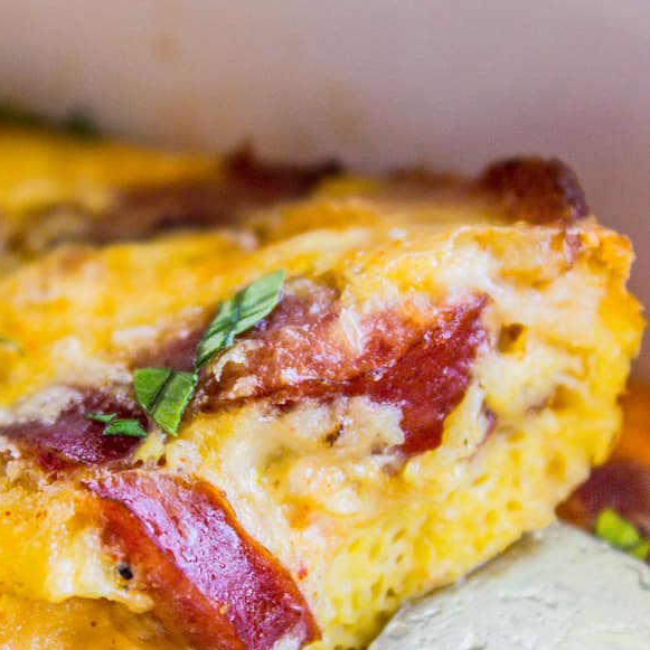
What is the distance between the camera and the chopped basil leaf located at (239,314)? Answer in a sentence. The distance between the lens and the chopped basil leaf located at (239,314) is 7.5in.
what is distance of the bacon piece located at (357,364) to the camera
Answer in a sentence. In this image, the depth of the bacon piece located at (357,364) is roughly 7.3in.
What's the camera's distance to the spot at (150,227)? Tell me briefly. The camera depth at the spot at (150,227) is 9.3in.
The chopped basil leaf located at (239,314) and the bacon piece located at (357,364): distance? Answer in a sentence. The vector from the chopped basil leaf located at (239,314) to the bacon piece located at (357,364) has a length of 0.7in.
